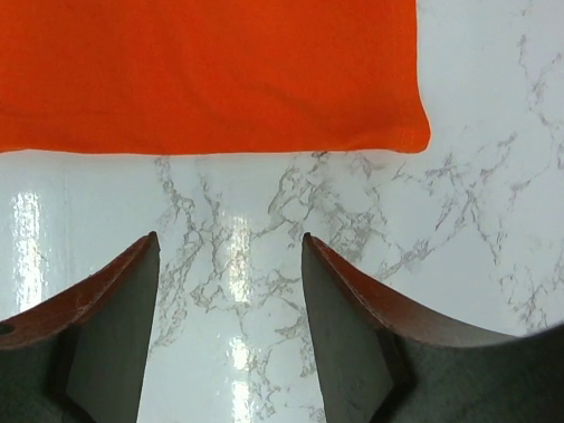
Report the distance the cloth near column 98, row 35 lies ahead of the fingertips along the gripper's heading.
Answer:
0.157 m.
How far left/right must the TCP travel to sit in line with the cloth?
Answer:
0.078 m left.
